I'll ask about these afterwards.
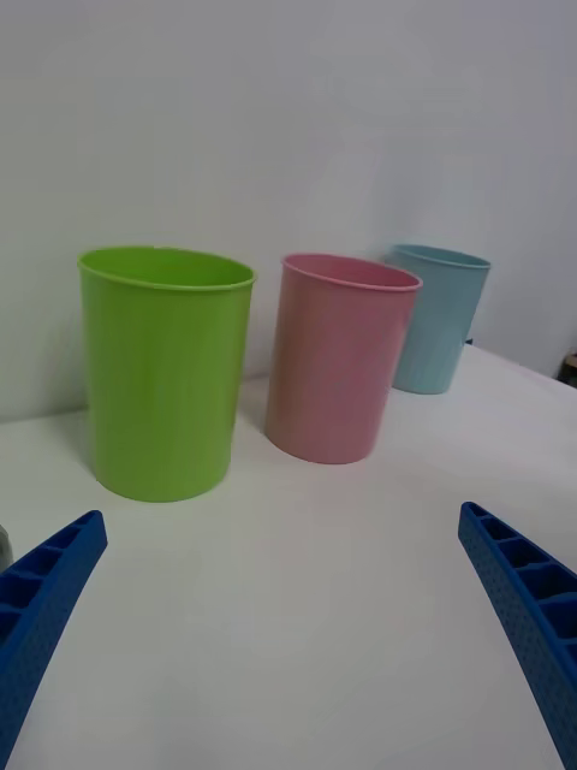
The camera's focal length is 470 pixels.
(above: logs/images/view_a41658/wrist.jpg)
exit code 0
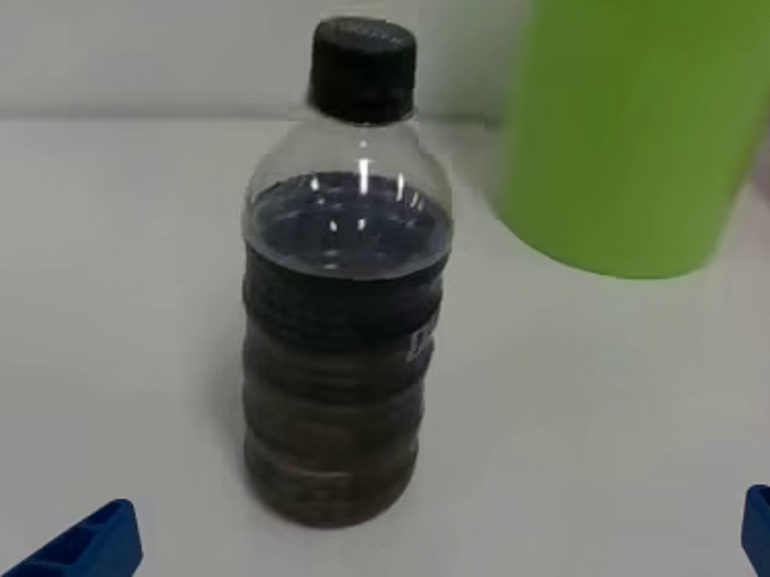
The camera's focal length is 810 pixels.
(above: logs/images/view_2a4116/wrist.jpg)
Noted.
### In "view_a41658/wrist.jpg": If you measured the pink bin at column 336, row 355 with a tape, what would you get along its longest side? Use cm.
around 26.6 cm

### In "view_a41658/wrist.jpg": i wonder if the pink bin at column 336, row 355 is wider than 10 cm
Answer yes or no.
yes

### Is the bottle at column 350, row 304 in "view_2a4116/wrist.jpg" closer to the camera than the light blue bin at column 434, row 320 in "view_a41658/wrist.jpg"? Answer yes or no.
yes

